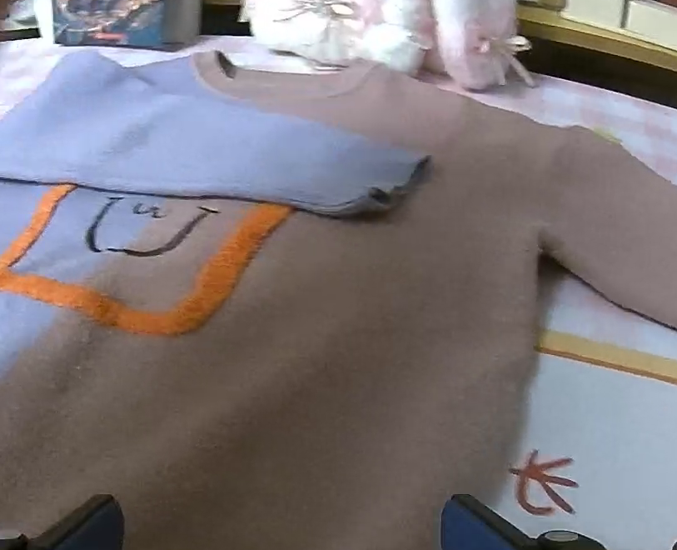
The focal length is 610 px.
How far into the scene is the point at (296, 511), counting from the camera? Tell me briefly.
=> 18.7cm, roughly.
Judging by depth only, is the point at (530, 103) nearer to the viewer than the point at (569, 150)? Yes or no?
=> No
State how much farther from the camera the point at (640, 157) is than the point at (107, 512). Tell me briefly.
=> Around 27.2cm deeper.
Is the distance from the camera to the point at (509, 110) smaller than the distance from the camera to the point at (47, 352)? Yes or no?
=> No
